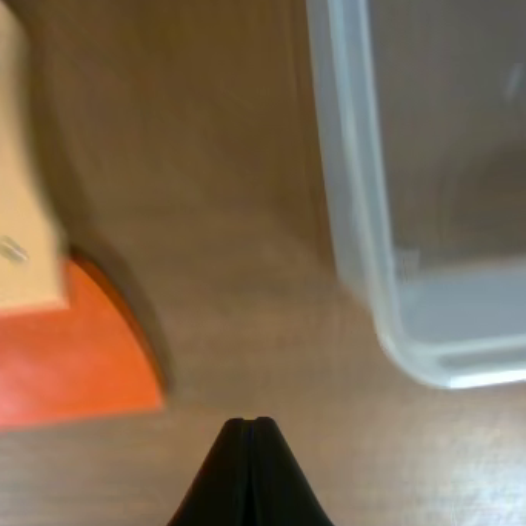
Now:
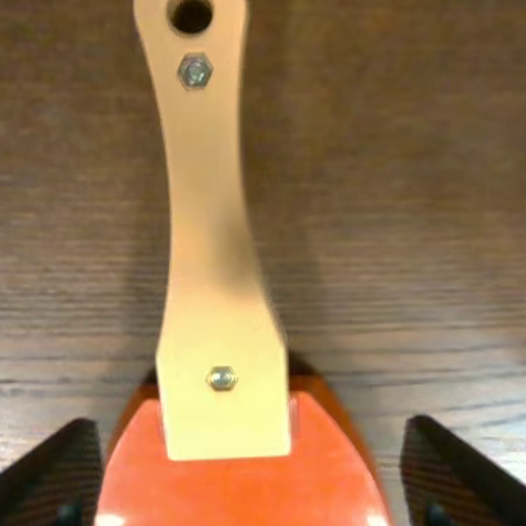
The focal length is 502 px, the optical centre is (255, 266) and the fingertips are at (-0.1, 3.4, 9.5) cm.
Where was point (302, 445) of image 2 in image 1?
[79, 305]
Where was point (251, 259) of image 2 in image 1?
[29, 171]
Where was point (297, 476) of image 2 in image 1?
[77, 327]
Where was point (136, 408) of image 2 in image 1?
out of view
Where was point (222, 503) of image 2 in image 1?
[24, 347]
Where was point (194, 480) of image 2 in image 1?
[2, 330]
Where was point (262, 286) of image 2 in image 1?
[37, 190]
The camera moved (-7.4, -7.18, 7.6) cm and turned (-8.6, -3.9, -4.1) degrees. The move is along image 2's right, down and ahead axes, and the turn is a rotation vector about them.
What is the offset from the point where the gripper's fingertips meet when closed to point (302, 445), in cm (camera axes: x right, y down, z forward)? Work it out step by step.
Same point in image 1: (79, 305)
Lens distortion: small
Corrected for the turn = (79, 305) rotated by (8.6, 3.9, 4.1) degrees = (117, 218)
Parallax in y = 218 - 445 = -227 px
Pixels from centre = 218 - 266 = -48 px
Depth = (focal length * move down - pixels from centre * move ahead) / parallax = (502 * (-7.18) - (-48) * 7.6) / (-227) = (-3604.36 - (-364.8)) / (-227) = -3239.56 / (-227) = 14.3 cm
Right of the camera = (x - centre x) * depth / focal length = (302 - 255) * 14.3 / 502 = 1.3 cm
Down from the camera = (y - centre y) * depth / focal length = (445 - 266) * 14.3 / 502 = 5.1 cm
From the fingertips = (right, down, depth) - fingertips = (1.3, 5.1, 14.3) - (-0.1, 3.4, 9.5) = (1.4, 1.7, 4.8) cm
Between the fingers? no
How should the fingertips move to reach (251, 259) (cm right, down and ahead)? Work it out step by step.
Same point in image 1: (29, 171)
Lens distortion: small
Corrected for the turn = (29, 171) rotated by (8.6, 3.9, 4.1) degrees = (70, 79)
Parallax in x = 70 - 251 = -181 px
Pixels from centre = 70 - 255 = -185 px
Depth = (focal length * move right - pixels from centre * move ahead) / parallax = (502 * (-7.4) - (-185) * 7.6) / (-181) = (-3714.8 - (-1406)) / (-181) = -2308.8 / (-181) = 12.8 cm
Right of the camera = (x - centre x) * depth / focal length = (251 - 255) * 12.8 / 502 = -0.1 cm
Down from the camera = (y - centre y) * depth / focal length = (259 - 266) * 12.8 / 502 = -0.2 cm
From the fingertips = (right, down, depth) - fingertips = (-0.1, -0.2, 12.8) - (-0.1, 3.4, 9.5) = (0.0, -3.6, 3.3) cm
Between the fingers? no
